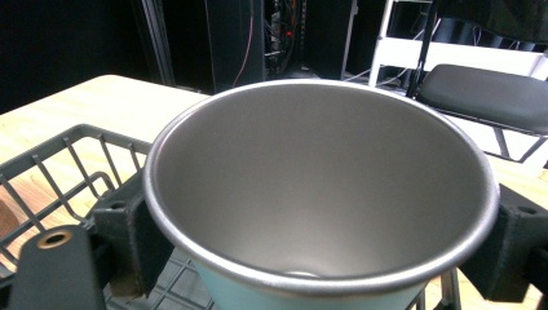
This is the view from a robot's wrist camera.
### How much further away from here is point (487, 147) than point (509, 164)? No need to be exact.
I'd say 40 inches.

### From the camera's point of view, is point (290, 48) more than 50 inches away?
Yep

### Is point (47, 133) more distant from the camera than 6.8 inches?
Yep

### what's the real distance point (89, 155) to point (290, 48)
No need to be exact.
Roughly 68 inches in a straight line.

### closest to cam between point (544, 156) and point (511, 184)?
Going with point (511, 184).

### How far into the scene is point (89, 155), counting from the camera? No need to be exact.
About 13 inches.

